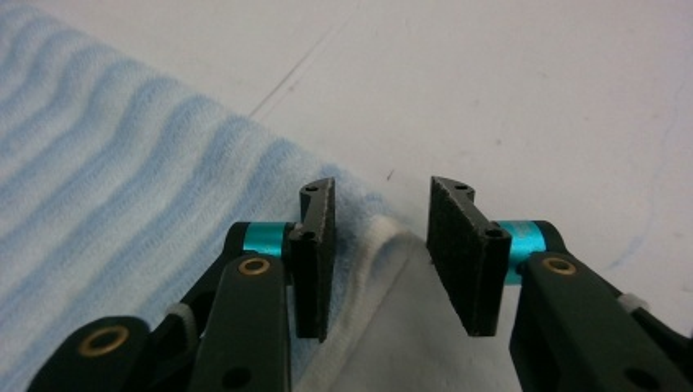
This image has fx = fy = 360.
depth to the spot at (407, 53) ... 5.8 inches.
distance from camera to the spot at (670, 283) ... 3.9 inches.
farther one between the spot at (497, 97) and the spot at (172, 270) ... The spot at (497, 97).
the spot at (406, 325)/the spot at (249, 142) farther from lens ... The spot at (249, 142).
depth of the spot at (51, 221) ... 4.8 inches.
